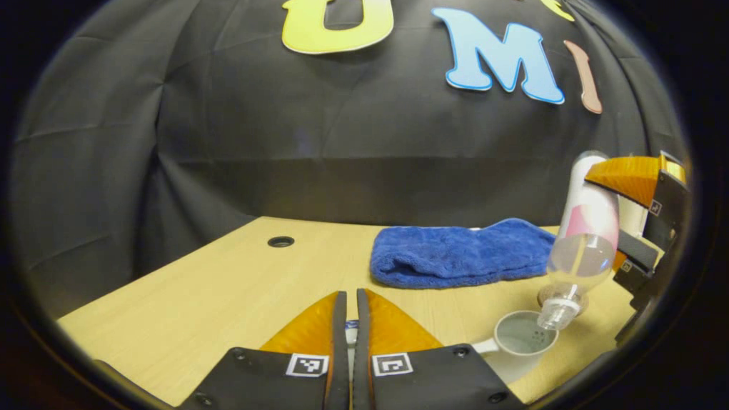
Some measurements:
So how far away from us is the surface at column 435, row 229 in this picture in centimetres? Round it.
Answer: 46
Range to the light wooden bench at pixel column 228, row 293 in centimetres? Round it.
Answer: 26
Camera-to-folded blue towel at pixel column 460, row 256 range in centimetres? Round it.
Answer: 34
Which is nearest the camera out of the surface at column 288, row 267 and the surface at column 360, row 171?
Answer: surface at column 288, row 267
Can you estimate how far the light wooden bench at pixel column 228, row 293 is from the folded blue towel at pixel column 460, row 256 in centimetres? Round it.
Answer: 36
Could you check if the surface at column 465, row 229 is closer to the camera than 70 centimeters?
Answer: Yep
Which is closest to the camera between the surface at column 281, row 153 and the surface at column 476, row 263?
Answer: surface at column 476, row 263
